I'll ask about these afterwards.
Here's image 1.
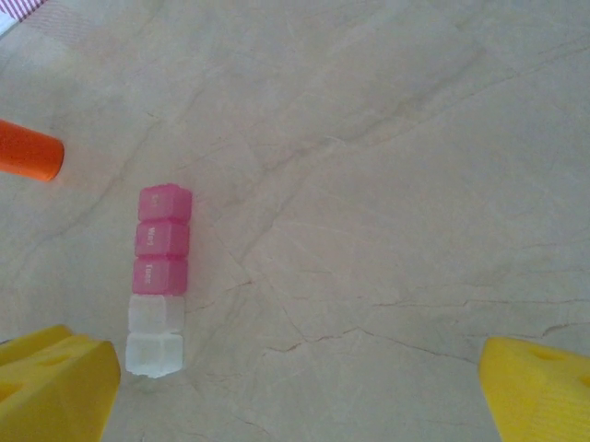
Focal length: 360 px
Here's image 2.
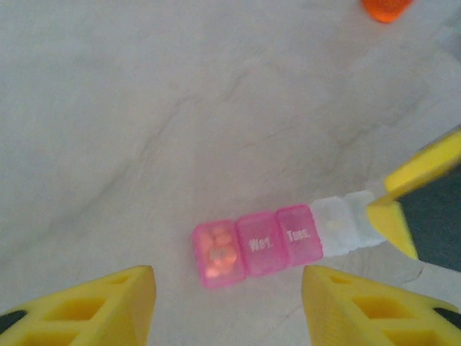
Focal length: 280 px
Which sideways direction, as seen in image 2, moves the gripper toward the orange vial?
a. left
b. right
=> b. right
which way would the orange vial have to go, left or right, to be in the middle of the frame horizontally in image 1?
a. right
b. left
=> a. right
